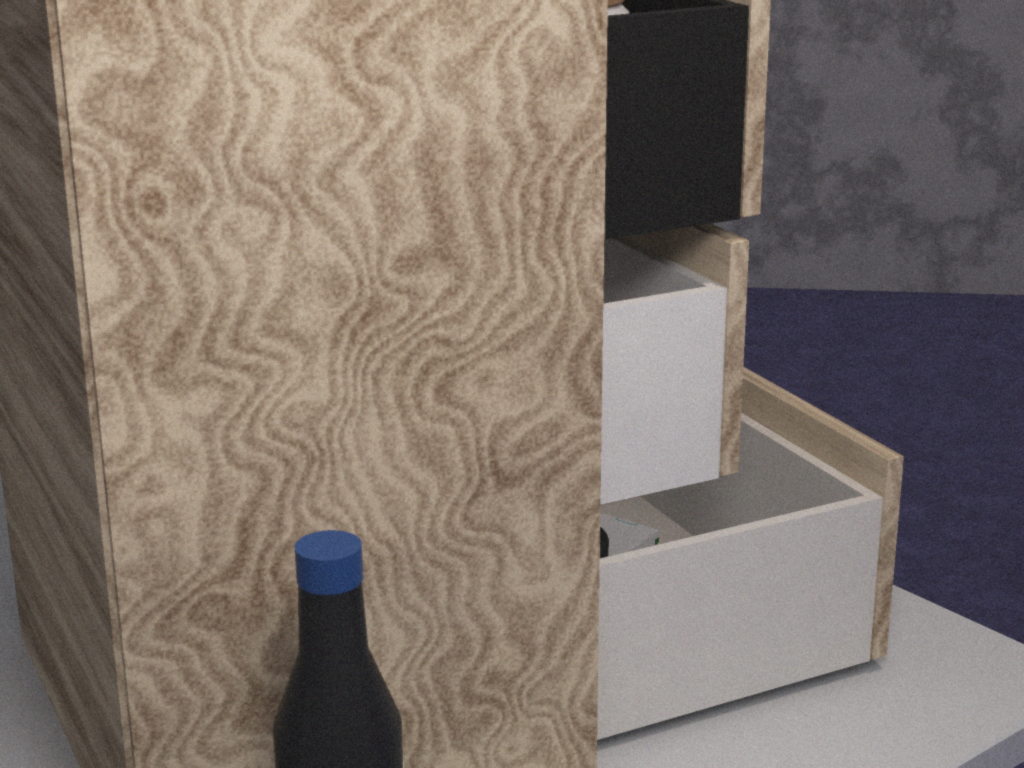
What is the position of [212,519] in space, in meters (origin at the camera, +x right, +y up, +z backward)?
(-0.146, -0.066, -0.820)

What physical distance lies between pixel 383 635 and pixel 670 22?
0.352m

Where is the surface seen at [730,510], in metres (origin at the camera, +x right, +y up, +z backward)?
(0.155, -0.090, -1.192)

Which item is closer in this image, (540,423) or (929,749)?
(540,423)

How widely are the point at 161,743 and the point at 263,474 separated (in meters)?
0.149

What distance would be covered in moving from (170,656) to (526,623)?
200mm

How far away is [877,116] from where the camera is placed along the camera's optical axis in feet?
12.066

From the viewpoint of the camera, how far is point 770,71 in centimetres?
366.8

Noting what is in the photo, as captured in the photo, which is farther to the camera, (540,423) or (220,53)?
(540,423)

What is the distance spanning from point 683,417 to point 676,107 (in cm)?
17.8

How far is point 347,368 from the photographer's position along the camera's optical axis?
827mm

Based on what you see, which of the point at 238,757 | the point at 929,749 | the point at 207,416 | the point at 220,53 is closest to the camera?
the point at 220,53

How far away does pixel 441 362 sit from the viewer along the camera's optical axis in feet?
2.787

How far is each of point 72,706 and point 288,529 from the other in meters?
0.231

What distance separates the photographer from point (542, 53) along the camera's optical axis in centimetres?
81.9

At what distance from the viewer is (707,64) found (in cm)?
88.3

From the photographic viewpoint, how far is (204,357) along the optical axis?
31.14 inches

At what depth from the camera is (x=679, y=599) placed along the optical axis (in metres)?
0.994

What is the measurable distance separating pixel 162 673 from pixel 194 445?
12.1 cm

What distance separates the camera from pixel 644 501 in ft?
4.272

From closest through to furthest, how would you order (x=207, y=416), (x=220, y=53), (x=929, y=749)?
(x=220, y=53) < (x=207, y=416) < (x=929, y=749)

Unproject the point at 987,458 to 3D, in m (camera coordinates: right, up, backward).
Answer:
(0.831, -0.130, -2.943)
